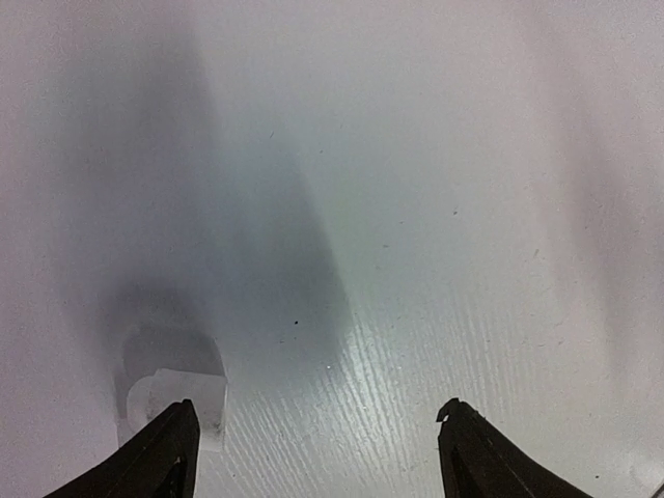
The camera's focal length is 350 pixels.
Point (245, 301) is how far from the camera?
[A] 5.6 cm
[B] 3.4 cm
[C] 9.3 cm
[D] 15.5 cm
[D]
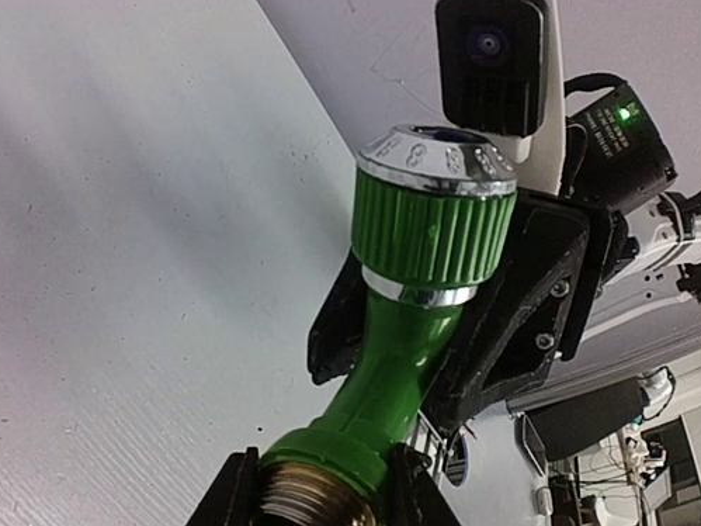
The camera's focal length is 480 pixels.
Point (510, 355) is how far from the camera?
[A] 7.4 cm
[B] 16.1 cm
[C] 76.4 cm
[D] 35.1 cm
[B]
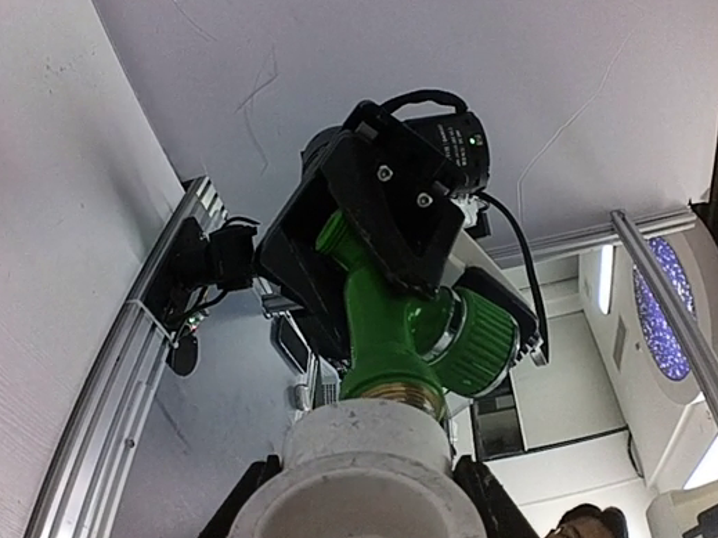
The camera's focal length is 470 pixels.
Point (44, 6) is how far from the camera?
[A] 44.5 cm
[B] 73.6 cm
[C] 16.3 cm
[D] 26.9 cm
[A]
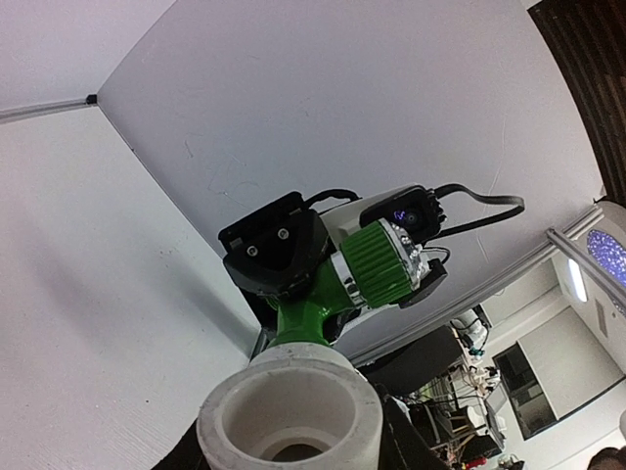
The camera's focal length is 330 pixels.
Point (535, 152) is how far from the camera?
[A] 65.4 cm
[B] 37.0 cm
[A]
